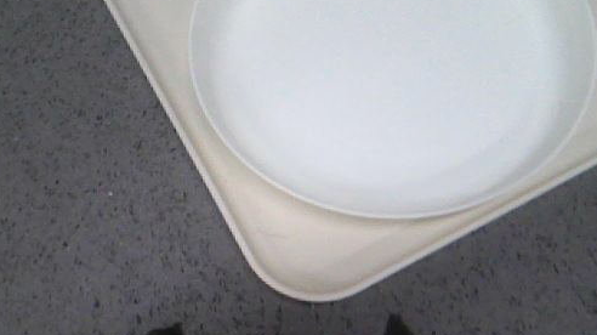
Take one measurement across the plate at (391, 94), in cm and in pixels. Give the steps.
Real span: about 17.4 cm
Edges: (197, 95), (590, 95)
Apparent span = 590 - 197 = 393 px
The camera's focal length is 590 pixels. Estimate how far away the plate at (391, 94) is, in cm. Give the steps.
Depth = focal length * real span / apparent span = 590 * 17.4 / 393 = 26.1 cm
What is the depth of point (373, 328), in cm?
24.9
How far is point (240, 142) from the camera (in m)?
0.27
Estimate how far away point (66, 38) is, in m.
0.31
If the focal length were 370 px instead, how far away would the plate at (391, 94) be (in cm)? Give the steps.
Depth = focal length * real span / apparent span = 370 * 17.4 / 393 = 16.4 cm
